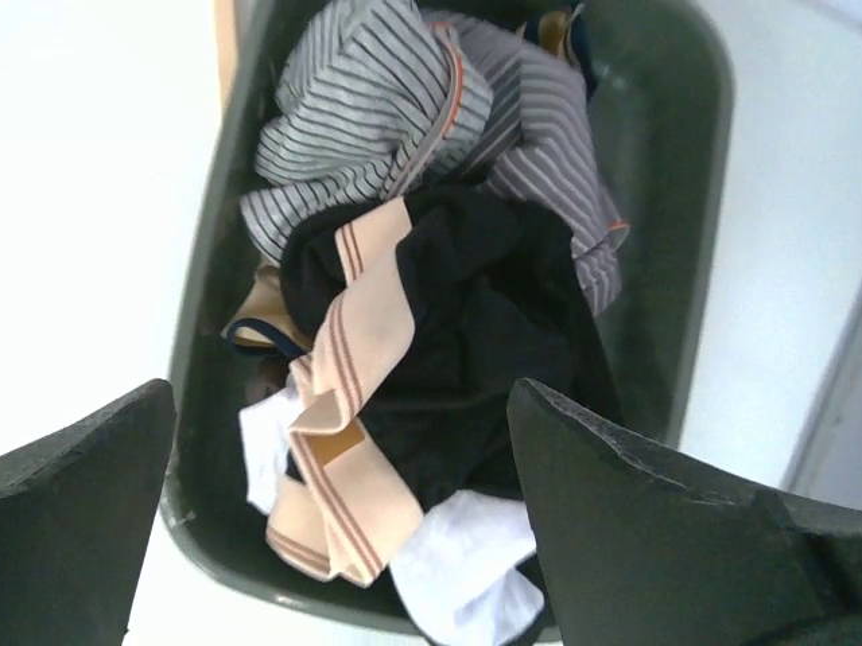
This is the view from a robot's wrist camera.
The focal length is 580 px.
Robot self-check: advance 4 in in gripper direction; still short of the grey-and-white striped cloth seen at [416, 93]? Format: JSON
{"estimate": true}
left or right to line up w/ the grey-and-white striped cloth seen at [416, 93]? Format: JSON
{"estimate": "right"}
